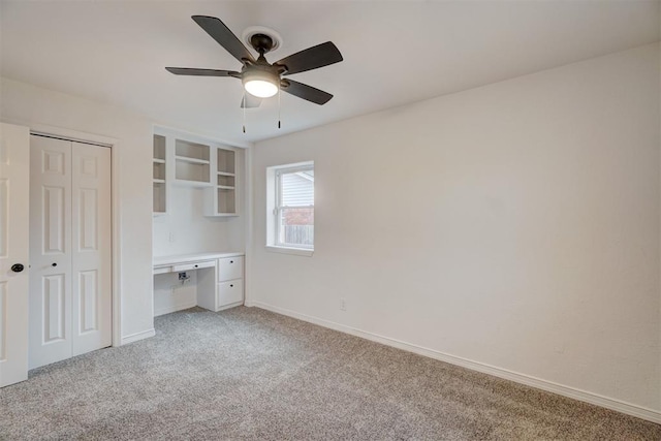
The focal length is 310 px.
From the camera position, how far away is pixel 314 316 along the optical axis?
3820 millimetres

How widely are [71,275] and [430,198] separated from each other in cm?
341

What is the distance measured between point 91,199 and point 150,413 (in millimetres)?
2060

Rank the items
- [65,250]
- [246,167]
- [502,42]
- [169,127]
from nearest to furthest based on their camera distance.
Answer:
[502,42] < [65,250] < [169,127] < [246,167]

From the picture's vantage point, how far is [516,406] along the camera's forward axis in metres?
2.17

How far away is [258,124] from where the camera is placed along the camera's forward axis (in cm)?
362

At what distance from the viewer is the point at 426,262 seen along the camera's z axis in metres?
2.93

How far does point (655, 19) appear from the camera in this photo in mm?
1743

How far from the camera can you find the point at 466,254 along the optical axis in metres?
2.71

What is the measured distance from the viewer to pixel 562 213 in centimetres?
229

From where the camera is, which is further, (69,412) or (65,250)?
(65,250)

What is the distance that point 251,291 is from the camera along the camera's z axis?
14.9 feet

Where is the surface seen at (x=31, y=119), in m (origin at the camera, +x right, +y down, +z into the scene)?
(-2.53, -0.86, 2.62)

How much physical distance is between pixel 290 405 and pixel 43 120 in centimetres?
313

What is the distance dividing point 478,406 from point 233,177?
4050 mm

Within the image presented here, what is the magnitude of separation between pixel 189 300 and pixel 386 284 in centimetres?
293

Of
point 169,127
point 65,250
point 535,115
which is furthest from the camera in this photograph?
point 169,127

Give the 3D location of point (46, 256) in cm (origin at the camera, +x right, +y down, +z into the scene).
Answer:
(-250, 32, 273)

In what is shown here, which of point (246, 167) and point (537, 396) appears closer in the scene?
point (537, 396)

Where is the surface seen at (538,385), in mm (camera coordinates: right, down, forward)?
(1602, 1272, 2381)

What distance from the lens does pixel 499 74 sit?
2.40 meters

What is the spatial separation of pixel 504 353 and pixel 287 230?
9.51 feet

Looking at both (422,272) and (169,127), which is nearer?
(422,272)
